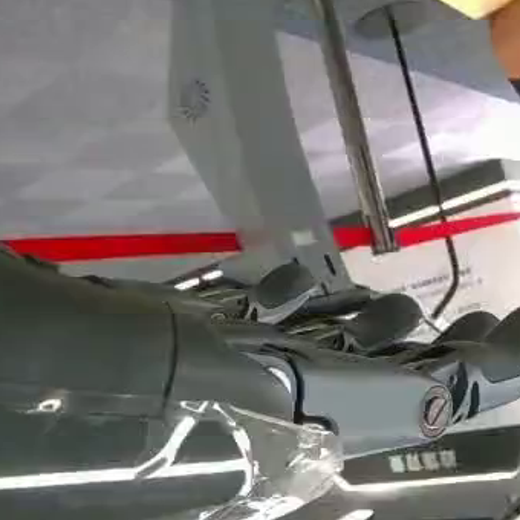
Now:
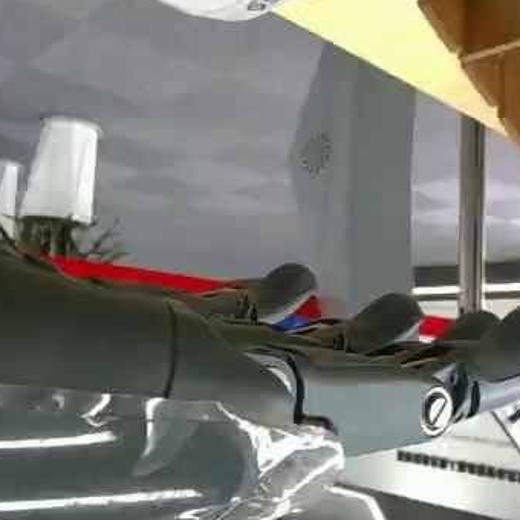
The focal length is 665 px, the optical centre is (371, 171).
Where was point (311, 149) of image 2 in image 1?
[189, 97]
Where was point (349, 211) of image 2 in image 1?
[244, 143]
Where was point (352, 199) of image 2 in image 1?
[243, 132]
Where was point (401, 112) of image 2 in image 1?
[266, 44]
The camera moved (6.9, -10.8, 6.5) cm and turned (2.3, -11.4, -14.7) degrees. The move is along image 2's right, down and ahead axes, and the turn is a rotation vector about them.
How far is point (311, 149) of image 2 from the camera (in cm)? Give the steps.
Same point in image 1: (189, 97)
Lens distortion: small
With the camera's turn undone = (189, 97) rotated by (-2.3, 11.4, 14.7) degrees = (345, 100)
Parallax in y = 100 - 149 = -49 px
Pixels from centre = 100 - 171 = -71 px
Depth = (focal length · move down - pixels from centre · move ahead) / parallax = (665 · (-10.8) - (-71) · 6.5) / (-49) = (-7182 - (-461.5)) / (-49) = -6720.5 / (-49) = 137.2 cm
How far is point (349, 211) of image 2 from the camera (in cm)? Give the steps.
Same point in image 1: (244, 143)
Lens distortion: small
With the camera's turn undone = (244, 143) rotated by (-2.3, 11.4, 14.7) degrees = (384, 156)
Parallax in y = 156 - 211 = -55 px
Pixels from centre = 156 - 171 = -15 px
Depth = (focal length · move down - pixels from centre · move ahead) / parallax = (665 · (-10.8) - (-15) · 6.5) / (-55) = (-7182 - (-97.5)) / (-55) = -7084.5 / (-55) = 128.8 cm
